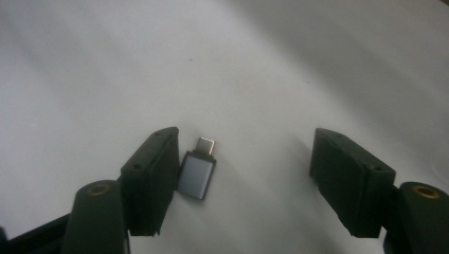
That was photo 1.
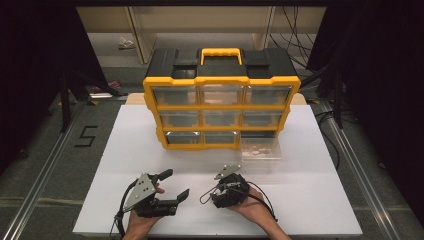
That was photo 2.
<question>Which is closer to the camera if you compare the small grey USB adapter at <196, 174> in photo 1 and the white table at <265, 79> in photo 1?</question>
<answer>the small grey USB adapter</answer>
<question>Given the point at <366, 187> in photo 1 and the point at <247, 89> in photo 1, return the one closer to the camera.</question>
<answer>the point at <366, 187> in photo 1</answer>
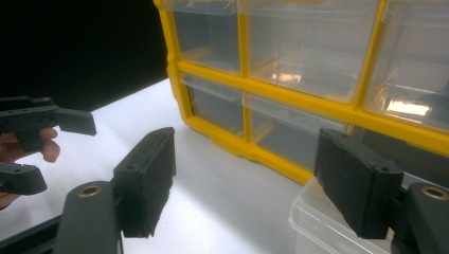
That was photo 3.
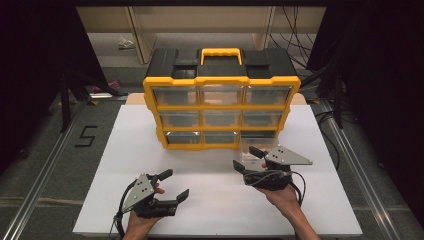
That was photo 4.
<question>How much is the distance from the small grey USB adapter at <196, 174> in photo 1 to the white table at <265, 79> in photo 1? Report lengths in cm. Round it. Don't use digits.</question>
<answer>six centimetres</answer>
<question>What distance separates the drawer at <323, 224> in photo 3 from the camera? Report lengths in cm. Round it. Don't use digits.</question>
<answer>thirteen centimetres</answer>
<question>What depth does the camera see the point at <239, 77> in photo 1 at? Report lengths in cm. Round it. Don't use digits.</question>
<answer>twelve centimetres</answer>
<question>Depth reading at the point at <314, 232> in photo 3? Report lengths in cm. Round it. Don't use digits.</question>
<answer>thirteen centimetres</answer>
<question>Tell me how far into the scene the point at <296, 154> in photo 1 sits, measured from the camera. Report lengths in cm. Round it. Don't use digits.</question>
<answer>eleven centimetres</answer>
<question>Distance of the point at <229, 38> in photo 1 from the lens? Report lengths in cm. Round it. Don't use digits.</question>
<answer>thirteen centimetres</answer>
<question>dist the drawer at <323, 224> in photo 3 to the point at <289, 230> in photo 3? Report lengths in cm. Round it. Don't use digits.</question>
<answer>twelve centimetres</answer>
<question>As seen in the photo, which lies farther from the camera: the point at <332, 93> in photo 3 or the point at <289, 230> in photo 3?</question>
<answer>the point at <289, 230> in photo 3</answer>
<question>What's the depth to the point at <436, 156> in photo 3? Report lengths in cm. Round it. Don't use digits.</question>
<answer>seventeen centimetres</answer>
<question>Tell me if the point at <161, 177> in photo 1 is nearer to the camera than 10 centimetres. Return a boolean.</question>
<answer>true</answer>
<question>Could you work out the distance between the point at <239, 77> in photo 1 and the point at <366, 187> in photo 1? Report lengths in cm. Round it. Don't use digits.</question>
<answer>eight centimetres</answer>
